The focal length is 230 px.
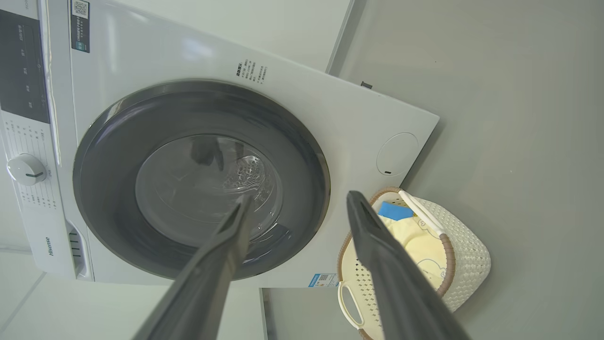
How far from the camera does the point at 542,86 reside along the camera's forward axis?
362mm

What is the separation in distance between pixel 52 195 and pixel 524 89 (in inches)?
33.27

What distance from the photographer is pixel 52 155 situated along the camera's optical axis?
0.370 metres

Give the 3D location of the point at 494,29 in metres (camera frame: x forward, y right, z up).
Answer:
(0.454, 0.391, 0.281)

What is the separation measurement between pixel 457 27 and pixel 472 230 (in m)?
0.464

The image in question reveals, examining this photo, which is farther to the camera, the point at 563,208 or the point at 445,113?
the point at 445,113

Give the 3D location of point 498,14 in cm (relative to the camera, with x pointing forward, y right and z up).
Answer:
(45.1, 39.9, 31.3)

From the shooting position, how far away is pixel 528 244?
34.6 centimetres

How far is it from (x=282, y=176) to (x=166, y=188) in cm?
23.1

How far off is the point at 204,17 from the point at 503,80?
896 mm

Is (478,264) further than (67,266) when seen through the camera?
No

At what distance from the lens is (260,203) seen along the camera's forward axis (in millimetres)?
541

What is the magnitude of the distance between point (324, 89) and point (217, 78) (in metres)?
0.176

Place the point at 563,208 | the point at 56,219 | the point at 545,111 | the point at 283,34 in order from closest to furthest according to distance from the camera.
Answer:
the point at 563,208 → the point at 545,111 → the point at 56,219 → the point at 283,34

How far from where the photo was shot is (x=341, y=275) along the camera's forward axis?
55.2 cm

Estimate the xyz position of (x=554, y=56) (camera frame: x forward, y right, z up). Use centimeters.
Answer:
(35.1, 40.7, 18.0)

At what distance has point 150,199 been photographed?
0.460 meters

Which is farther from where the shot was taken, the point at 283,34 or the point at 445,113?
the point at 283,34

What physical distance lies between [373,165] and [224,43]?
0.369 metres

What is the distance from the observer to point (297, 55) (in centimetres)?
94.6

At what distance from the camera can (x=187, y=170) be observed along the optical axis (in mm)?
461

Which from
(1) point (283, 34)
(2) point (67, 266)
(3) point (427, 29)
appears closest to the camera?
(2) point (67, 266)

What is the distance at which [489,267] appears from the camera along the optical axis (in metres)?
0.377
